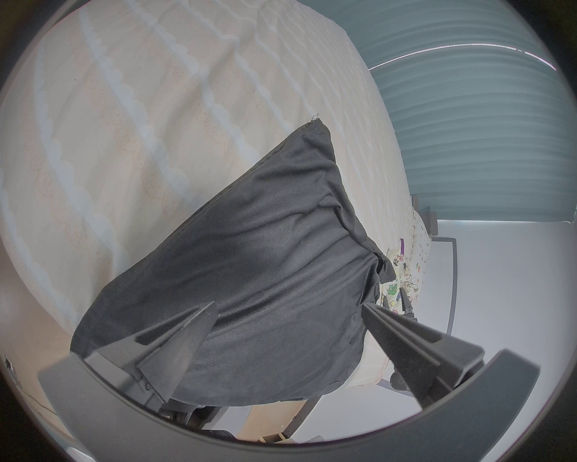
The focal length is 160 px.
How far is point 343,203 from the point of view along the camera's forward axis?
248 mm

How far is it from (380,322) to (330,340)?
262 mm

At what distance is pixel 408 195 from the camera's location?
1.04 m

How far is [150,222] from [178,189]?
0.115 ft

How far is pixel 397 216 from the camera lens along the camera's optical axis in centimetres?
65.5

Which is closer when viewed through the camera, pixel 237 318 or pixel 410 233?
pixel 237 318

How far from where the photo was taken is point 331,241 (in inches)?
9.69

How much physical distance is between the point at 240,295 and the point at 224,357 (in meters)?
0.07

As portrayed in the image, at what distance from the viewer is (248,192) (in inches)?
5.77

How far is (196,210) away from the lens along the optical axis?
12.0 centimetres

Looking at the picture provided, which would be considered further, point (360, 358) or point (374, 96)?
point (374, 96)

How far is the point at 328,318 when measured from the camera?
9.98 inches

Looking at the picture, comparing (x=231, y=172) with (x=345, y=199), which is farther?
(x=345, y=199)

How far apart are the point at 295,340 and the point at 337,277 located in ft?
0.42

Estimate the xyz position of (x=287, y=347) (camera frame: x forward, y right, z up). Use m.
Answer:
(0.186, 0.000, -0.162)

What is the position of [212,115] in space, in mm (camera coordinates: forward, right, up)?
(120, -72, 110)

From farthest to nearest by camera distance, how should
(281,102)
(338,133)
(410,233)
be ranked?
(410,233)
(338,133)
(281,102)

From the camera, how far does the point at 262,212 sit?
0.520 ft

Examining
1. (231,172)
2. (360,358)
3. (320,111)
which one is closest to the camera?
(231,172)

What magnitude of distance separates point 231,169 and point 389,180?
649 millimetres

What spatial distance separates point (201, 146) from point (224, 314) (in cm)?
15.5

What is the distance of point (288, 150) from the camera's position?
0.568ft

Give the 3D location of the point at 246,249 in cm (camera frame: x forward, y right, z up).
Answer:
(14.9, -4.0, -1.8)
